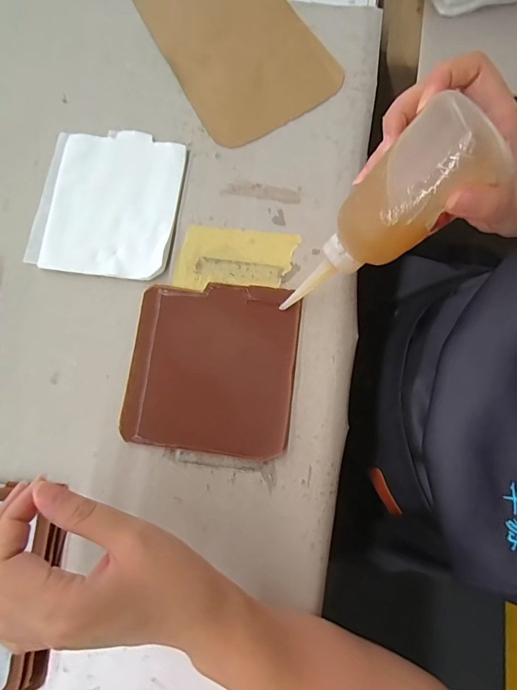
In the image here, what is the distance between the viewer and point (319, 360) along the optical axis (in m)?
0.32

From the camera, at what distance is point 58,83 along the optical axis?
368mm

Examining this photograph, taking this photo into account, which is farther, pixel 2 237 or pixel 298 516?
pixel 2 237

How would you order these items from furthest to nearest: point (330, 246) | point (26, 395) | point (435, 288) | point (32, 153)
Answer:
point (435, 288) > point (32, 153) > point (26, 395) > point (330, 246)

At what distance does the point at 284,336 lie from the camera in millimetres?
321

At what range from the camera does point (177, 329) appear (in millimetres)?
320

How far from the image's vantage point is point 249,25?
0.37 metres

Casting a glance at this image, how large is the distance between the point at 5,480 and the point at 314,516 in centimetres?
23.4

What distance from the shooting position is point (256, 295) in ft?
1.08

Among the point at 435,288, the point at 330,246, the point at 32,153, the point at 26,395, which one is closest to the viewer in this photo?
the point at 330,246

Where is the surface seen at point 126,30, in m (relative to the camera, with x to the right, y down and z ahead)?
(-0.125, -0.299, 0.379)

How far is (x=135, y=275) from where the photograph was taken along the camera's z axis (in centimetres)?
33.2

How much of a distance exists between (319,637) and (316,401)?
155 millimetres

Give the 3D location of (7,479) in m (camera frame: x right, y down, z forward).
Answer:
(-0.190, 0.102, 0.303)

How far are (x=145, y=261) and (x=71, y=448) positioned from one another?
16.1cm

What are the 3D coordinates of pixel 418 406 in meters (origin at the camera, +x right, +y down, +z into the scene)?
(0.146, 0.056, 0.365)

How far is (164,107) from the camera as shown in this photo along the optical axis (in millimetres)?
364

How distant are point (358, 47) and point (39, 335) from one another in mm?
386

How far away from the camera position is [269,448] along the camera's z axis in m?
0.30

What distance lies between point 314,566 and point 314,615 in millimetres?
30

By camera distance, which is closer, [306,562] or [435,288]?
[306,562]

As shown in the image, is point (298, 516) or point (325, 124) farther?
point (325, 124)
